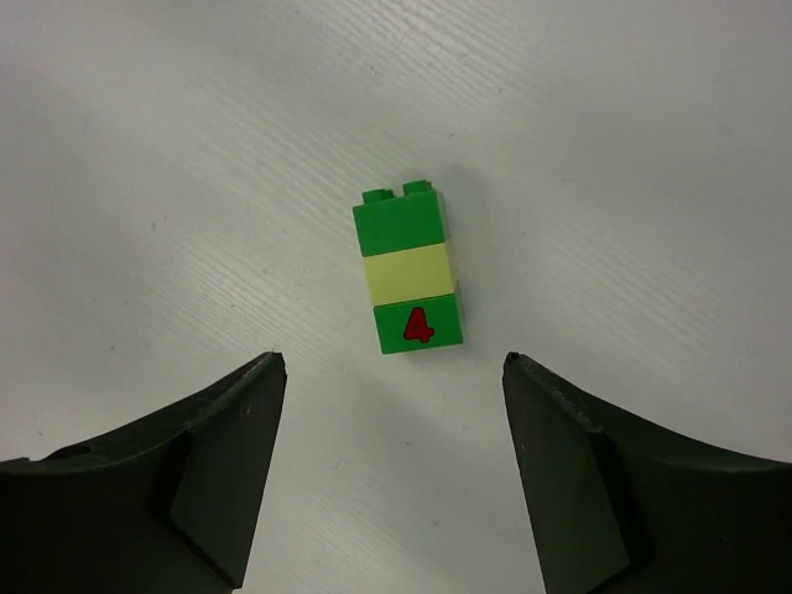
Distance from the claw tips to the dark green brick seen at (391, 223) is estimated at 5.5 cm.
